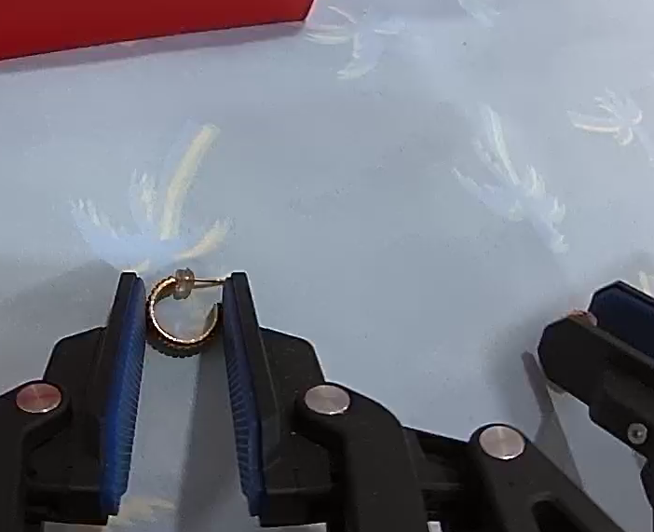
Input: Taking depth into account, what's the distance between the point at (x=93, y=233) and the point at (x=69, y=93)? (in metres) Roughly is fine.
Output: I'd say 0.04 metres.
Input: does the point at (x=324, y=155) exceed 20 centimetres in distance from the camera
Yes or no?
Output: No
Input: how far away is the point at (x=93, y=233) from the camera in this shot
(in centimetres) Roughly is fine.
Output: The depth is 13 centimetres.
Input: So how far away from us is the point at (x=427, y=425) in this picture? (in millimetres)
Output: I'd estimate 134 millimetres.
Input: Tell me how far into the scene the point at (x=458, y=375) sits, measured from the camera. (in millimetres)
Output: Looks like 142 millimetres.
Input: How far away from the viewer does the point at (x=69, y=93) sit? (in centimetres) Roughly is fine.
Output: Estimated at 14 centimetres.
